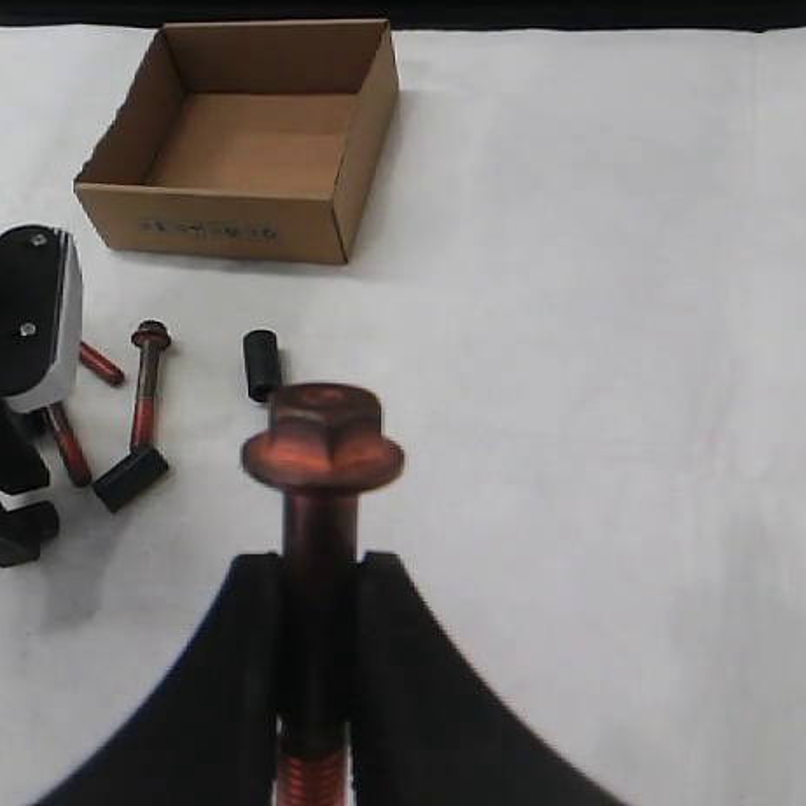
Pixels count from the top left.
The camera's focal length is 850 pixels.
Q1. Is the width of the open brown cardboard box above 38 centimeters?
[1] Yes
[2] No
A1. 2

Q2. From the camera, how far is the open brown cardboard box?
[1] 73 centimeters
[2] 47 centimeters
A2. 2

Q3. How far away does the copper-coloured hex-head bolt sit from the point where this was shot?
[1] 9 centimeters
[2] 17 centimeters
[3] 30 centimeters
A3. 1

